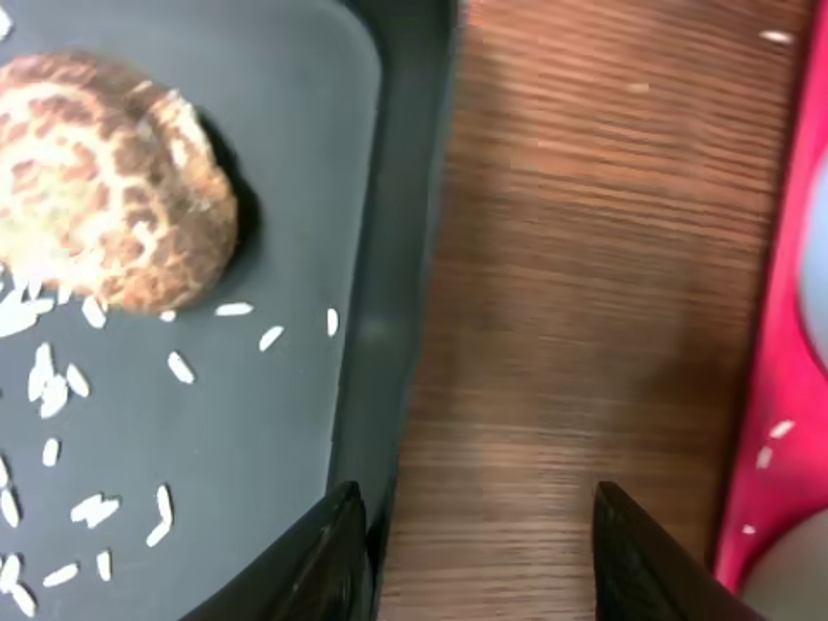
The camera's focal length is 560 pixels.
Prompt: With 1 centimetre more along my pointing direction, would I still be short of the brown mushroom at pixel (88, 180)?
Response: Yes

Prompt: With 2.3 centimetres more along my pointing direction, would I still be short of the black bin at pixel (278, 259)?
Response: Yes

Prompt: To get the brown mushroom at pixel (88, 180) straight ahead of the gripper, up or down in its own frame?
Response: Up

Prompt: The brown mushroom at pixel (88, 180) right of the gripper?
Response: No

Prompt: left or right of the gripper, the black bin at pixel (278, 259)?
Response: left

